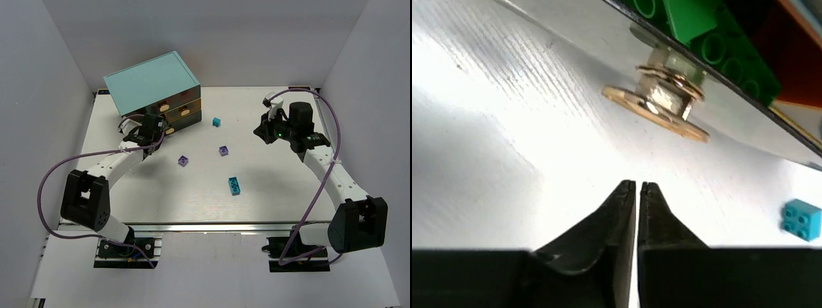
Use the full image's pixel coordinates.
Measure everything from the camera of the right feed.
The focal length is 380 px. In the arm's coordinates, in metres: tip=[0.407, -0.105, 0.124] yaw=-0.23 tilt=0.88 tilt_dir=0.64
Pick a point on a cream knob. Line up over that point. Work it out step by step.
Cream knob: pixel (658, 96)
Going straight down, the gripper lands at: (538, 140)
Gap right in the image ~ -0.004 m
Gap up in the image ~ 0.039 m
Image right, in the arm's axes = (cos(yaw), sin(yaw)) = (cos(-0.23), sin(-0.23)) = (0.974, -0.228)
Image up, in the arm's axes = (-sin(yaw), cos(yaw)) = (0.228, 0.974)
Move = gap right * image right + gap up * image up = -0.004 * (0.974, -0.228) + 0.039 * (0.228, 0.974) = (0.005, 0.039) m
Target = tip + move = (0.407, -0.105) + (0.005, 0.039) = (0.412, -0.066) m
Length of the move = sqrt(0.005**2 + 0.039**2) = 0.039 m
Lined up already (within 0.02 m)? 0.039 >= 0.02, so no
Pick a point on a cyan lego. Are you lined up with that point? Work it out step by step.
Cyan lego: pixel (800, 218)
Going straight down, the gripper lands at: (538, 140)
Gap right in the image ~ 0.250 m
Gap up in the image ~ -0.111 m
Image right, in the arm's axes = (cos(yaw), sin(yaw)) = (cos(-0.23), sin(-0.23)) = (0.974, -0.228)
Image up, in the arm's axes = (-sin(yaw), cos(yaw)) = (0.228, 0.974)
Move = gap right * image right + gap up * image up = 0.250 * (0.974, -0.228) + (-0.111) * (0.228, 0.974) = (0.218, -0.165) m
Target = tip + move = (0.407, -0.105) + (0.218, -0.165) = (0.625, -0.270) m
Length of the move = sqrt(0.218**2 + (-0.165)**2) = 0.273 m
Lined up (within 0.02 m)? 0.273 >= 0.02, so no
